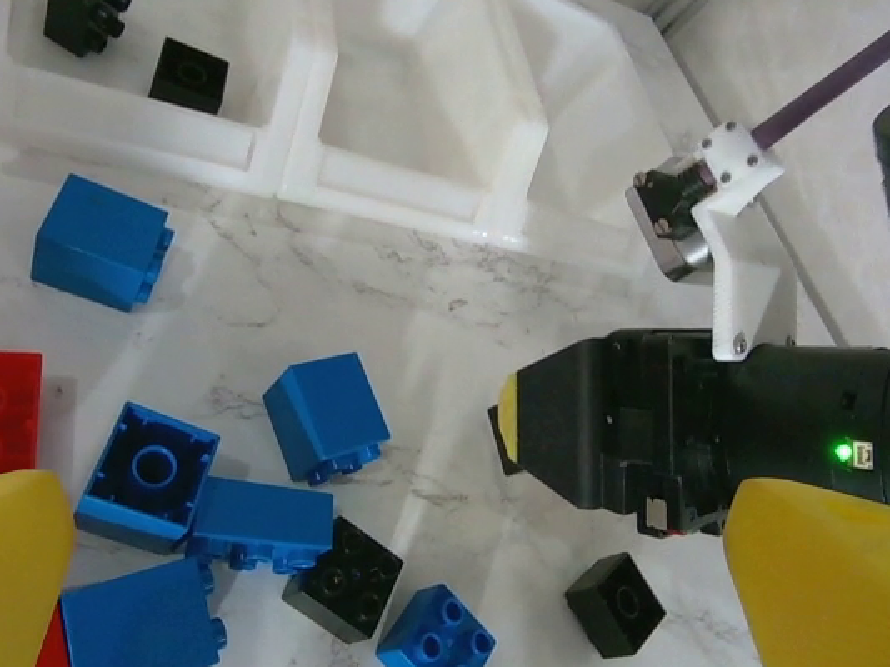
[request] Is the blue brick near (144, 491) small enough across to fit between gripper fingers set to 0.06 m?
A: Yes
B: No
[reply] A
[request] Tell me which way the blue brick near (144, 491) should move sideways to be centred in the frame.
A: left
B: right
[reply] B
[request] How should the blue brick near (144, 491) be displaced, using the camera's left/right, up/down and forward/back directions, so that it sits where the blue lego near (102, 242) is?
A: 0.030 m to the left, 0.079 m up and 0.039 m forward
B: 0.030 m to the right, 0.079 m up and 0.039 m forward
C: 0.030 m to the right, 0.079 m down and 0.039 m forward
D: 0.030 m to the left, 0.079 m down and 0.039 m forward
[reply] A
